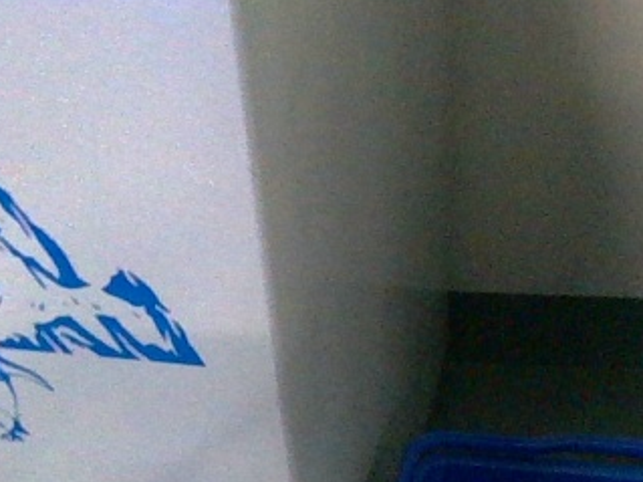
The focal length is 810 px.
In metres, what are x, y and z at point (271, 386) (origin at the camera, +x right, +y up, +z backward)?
(-0.022, -0.065, -0.361)

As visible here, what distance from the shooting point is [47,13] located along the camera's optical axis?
314mm

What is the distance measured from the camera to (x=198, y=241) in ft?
1.113

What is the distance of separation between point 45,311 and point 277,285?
10.3 centimetres

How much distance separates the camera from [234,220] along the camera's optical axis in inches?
13.05

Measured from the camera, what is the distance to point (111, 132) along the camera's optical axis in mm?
327

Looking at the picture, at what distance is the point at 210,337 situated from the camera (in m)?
0.358

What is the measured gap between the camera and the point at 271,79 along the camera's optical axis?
0.349 meters

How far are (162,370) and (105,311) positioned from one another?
0.036 metres

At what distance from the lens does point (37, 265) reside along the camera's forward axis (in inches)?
14.21

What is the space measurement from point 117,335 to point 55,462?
9.3cm

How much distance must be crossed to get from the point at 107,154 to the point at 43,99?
0.098ft

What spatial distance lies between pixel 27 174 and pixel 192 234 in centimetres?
6.9

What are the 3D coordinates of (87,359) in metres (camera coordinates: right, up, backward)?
(-0.106, -0.055, -0.377)

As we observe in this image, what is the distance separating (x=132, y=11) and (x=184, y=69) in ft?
0.084

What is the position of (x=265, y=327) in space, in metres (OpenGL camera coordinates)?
(-0.024, -0.038, -0.350)

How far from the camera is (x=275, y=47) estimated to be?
351 millimetres

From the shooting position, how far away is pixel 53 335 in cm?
37.6
